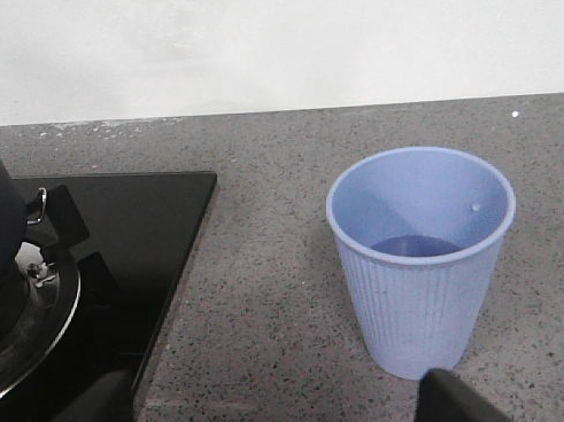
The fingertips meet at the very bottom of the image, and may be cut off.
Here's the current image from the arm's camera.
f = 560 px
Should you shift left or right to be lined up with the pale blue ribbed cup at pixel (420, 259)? Right
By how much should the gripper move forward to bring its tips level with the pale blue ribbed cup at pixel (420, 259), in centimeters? About 11.7 cm
